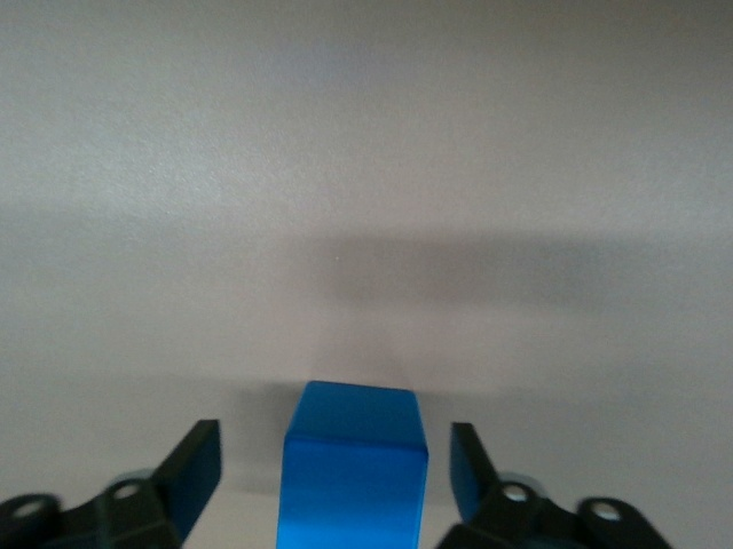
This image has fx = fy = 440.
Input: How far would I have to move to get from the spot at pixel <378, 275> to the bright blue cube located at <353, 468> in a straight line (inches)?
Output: about 3.1 inches
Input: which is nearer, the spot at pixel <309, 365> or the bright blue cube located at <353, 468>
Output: the bright blue cube located at <353, 468>
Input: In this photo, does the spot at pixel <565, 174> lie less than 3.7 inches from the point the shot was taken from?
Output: no
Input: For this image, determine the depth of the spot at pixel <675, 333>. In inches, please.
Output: about 7.7 inches
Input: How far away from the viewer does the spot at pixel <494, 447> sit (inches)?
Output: about 8.1 inches
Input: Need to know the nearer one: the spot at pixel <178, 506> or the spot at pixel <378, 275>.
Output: the spot at pixel <178, 506>
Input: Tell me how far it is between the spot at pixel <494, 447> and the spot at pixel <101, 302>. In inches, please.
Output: about 7.5 inches
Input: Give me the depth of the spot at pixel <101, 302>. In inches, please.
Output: about 7.7 inches
